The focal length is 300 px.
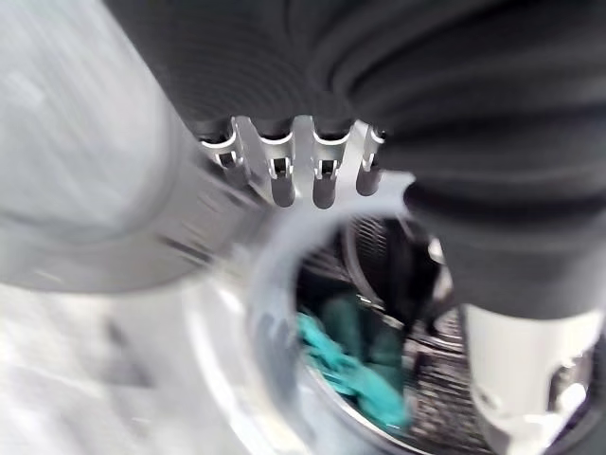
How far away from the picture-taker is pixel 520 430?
9.1 centimetres

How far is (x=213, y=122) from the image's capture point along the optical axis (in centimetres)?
9.5

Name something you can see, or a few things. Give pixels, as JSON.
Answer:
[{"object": "perforated metal drum wall", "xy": [380, 243]}]

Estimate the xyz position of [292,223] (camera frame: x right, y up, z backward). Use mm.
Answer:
(-16, 20, -279)

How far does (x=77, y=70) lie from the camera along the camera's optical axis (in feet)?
0.577

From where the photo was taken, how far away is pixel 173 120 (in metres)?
0.200

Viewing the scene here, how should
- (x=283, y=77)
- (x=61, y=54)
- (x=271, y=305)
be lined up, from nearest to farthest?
(x=283, y=77), (x=61, y=54), (x=271, y=305)

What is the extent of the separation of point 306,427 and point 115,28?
406 millimetres

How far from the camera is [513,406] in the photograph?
88mm

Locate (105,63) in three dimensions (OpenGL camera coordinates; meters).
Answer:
(-0.120, 0.107, -0.175)

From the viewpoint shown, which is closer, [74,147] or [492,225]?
[492,225]

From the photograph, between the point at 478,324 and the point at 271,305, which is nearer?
the point at 478,324

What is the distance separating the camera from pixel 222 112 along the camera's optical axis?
86 mm

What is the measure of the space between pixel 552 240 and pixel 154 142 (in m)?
0.232

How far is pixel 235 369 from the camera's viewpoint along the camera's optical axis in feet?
1.176

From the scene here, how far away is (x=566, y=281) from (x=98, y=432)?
0.538 metres

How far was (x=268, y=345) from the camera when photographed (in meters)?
0.357
